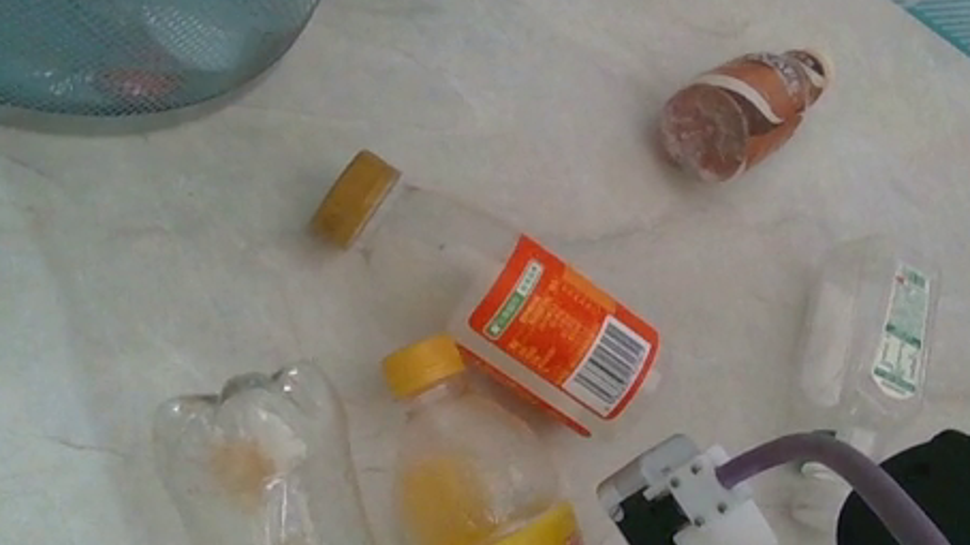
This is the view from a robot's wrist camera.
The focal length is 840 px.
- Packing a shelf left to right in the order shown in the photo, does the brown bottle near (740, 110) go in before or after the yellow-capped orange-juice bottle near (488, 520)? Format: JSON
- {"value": "after"}
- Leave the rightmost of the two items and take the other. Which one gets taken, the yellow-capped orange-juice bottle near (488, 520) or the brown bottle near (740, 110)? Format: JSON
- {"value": "the yellow-capped orange-juice bottle"}
